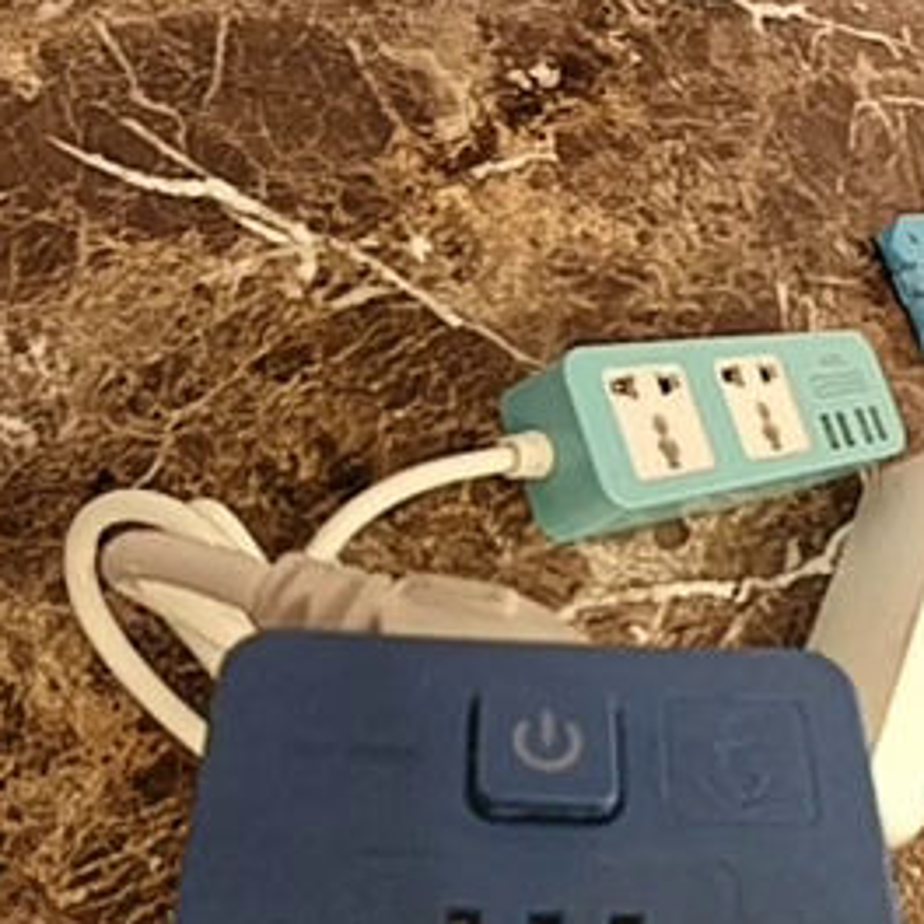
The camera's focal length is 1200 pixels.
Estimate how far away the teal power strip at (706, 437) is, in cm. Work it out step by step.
Physical span: about 5.2 cm
Edge pixels: (684, 341), (722, 505)
Apparent span = sqrt((722 - 684)^2 + (505 - 341)^2) = 168 px
Depth = focal length * physical span / apparent span = 1200 * 5.2 / 168 = 37.1 cm
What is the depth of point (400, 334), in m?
0.34
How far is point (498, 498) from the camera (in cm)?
34.2
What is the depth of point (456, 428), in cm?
34.1
